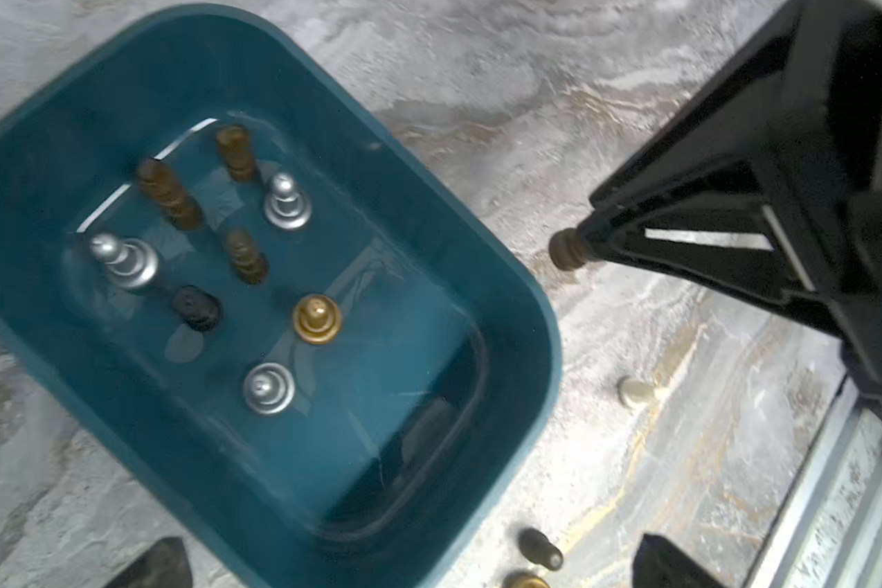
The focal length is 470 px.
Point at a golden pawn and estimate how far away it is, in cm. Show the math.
Position in the image: (317, 316)
Edges: (299, 301), (334, 336)
Span in pixels = √((334 - 299)² + (336 - 301)²) = 49 px
Actual span ≈ 2.5 cm
Distance = focal length · actual span / span in pixels = 470 · 2.5 / 49 = 24.0 cm
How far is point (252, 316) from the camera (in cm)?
24.6
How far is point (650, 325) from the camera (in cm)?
28.9
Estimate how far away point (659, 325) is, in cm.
29.0
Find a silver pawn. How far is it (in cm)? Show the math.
Position in the image: (128, 259)
Edges: (92, 255), (158, 270)
Span in pixels = √((158 - 92)² + (270 - 255)²) = 68 px
Actual span ≈ 3.1 cm
Distance = focal length · actual span / span in pixels = 470 · 3.1 / 68 = 21.4 cm
